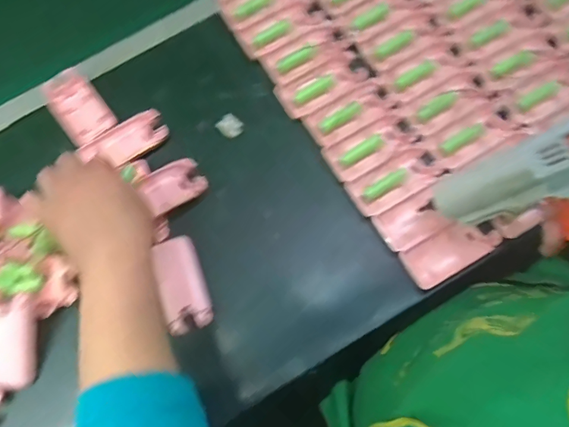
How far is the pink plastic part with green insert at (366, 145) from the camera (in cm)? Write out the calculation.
Opposite edges: (331, 168), (400, 129)
True size ≈ 8.4 cm
Size in the image = √((400 − 331)² + (168 − 129)²) = 79 px
Focal length ≈ 450 px
Depth = focal length × true size / size in the image = 450 × 8.4 / 79 = 47.8 cm
